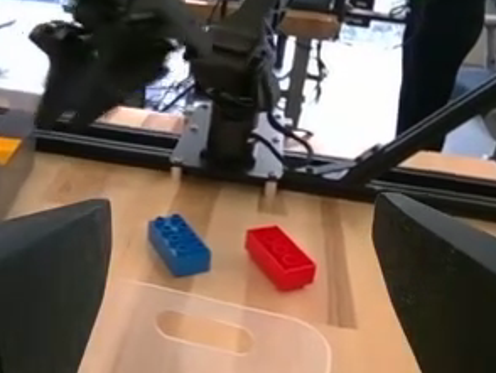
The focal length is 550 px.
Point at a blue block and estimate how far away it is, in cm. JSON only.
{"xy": [179, 247], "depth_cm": 46.8}
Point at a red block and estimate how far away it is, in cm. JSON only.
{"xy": [277, 255], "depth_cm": 47.2}
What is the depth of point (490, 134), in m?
2.379
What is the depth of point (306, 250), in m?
0.515
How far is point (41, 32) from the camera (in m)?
0.456
